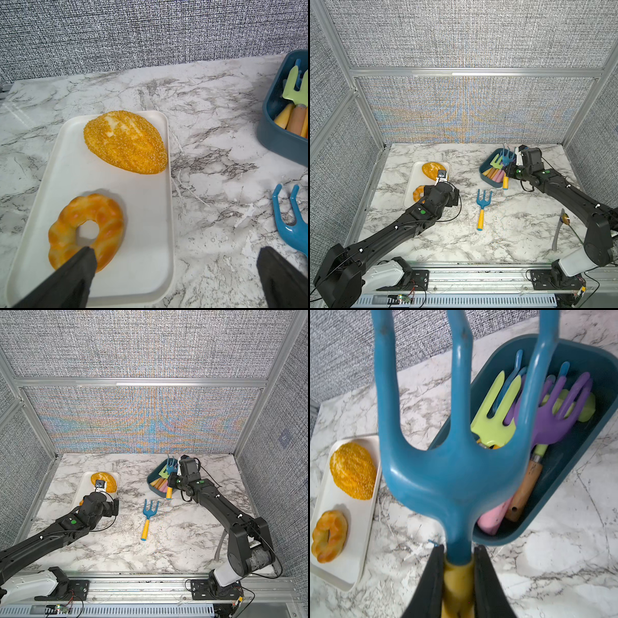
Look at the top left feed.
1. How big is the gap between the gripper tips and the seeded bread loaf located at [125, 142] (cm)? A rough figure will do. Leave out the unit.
20
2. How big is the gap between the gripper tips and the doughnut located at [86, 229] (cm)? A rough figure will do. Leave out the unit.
21
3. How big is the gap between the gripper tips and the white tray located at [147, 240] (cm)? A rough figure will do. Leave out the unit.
17
